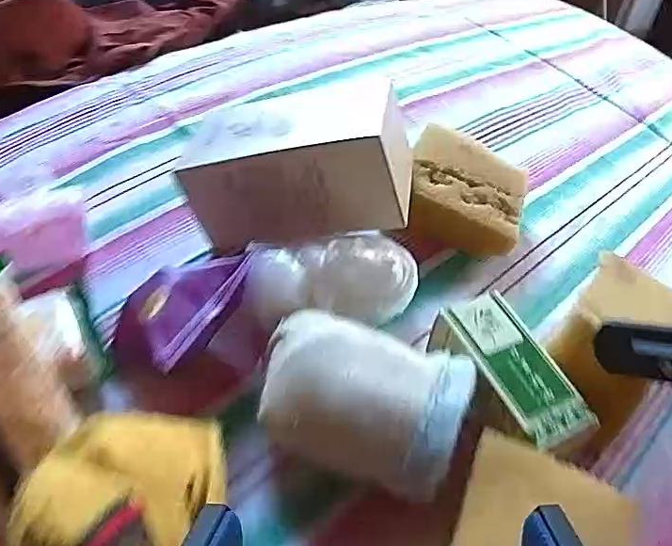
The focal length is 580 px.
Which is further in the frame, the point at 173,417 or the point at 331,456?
the point at 173,417

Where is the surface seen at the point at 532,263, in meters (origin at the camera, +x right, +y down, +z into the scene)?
(0.103, -0.007, 0.295)

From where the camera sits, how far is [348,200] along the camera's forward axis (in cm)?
24.8

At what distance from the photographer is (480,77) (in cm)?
44.2

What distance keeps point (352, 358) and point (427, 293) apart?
92mm

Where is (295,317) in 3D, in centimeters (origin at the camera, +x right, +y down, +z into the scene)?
(-1.5, 1.6, 21.1)

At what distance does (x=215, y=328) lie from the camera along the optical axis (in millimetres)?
213

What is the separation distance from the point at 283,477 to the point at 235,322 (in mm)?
74

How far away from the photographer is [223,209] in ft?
0.858

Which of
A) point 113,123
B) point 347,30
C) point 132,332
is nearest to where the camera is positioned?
point 132,332

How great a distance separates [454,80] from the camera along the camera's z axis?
43.1 cm

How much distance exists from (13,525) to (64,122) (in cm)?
29.1

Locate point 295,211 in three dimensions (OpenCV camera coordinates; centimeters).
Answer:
(-1.8, -2.7, 25.6)

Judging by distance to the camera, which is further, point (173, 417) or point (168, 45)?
point (168, 45)

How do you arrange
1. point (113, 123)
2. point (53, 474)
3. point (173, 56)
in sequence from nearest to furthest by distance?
point (53, 474) → point (113, 123) → point (173, 56)

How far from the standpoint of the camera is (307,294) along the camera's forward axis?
225mm

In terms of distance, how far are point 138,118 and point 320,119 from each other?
16.9cm

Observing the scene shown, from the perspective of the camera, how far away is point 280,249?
0.747 ft

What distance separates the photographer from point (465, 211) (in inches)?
10.87

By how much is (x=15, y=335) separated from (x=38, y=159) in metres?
0.176

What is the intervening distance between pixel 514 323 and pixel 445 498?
75 mm

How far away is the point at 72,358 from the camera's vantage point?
21.0cm

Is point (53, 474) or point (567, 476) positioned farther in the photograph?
point (567, 476)
